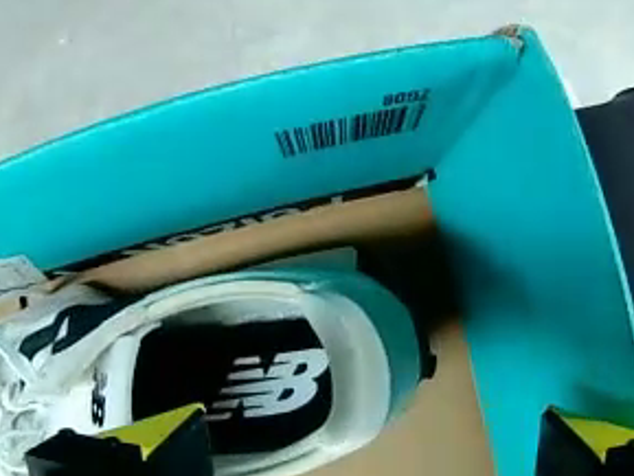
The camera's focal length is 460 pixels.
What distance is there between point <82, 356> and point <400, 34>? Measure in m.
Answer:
approximately 1.140 m
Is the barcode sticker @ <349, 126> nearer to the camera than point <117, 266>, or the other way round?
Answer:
the barcode sticker @ <349, 126>
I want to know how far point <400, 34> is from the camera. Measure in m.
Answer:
approximately 1.089 m
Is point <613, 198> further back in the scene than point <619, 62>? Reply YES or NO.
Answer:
NO
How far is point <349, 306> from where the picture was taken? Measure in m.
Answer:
approximately 0.123 m
